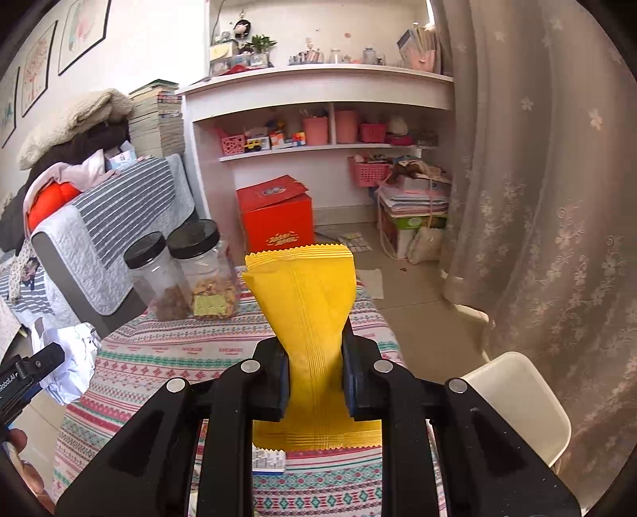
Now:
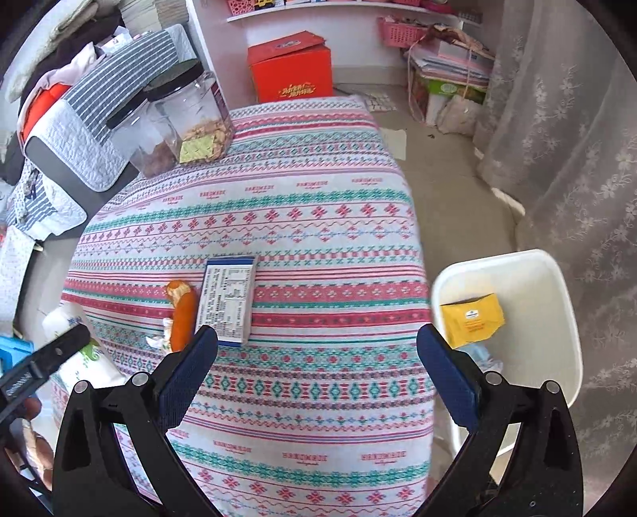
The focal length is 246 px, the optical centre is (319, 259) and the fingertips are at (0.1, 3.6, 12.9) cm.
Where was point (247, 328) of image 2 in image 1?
[283, 461]
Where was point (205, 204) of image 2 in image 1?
[225, 359]
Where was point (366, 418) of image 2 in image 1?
[375, 513]
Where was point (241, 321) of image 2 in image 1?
[280, 456]
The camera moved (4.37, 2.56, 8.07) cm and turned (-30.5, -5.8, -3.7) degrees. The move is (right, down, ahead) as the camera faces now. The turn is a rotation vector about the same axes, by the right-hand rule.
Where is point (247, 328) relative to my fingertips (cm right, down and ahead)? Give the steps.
In image 1: (283, 461)
Lens distortion: too large to triangulate
Estimated depth ≈ 21.9 cm
Right of the camera ≈ -6.8 cm
Down from the camera ≈ 6.5 cm
From the fingertips = (right, down, depth) - fingertips = (-6.8, 6.5, 21.9) - (0.1, 3.6, 12.9) = (-6.9, 2.9, 9.0) cm
Between the fingers? no
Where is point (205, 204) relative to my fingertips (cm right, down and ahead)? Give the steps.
In image 1: (225, 359)
Lens distortion: large, but it mostly cancels out here
Corrected for the turn = (225, 359) rotated by (30.5, 5.8, 3.7) degrees = (256, 217)
Shift in x = 256 - 205 = 51 px
Pixels from centre = 256 - 319 = -63 px
Depth = (focal length × move right - pixels from centre × move ahead) / shift = (246 × 4.37 - (-63) × 8.07) / 51 = (1075.02 - (-508.41)) / 51 = 1583.43 / 51 = 31.0 cm
Right of the camera ≈ -15.9 cm
Down from the camera ≈ -7.8 cm
From the fingertips = (right, down, depth) - fingertips = (-15.9, -7.8, 31.0) - (0.1, 3.6, 12.9) = (-16.0, -11.4, 18.1) cm
Between the fingers? no
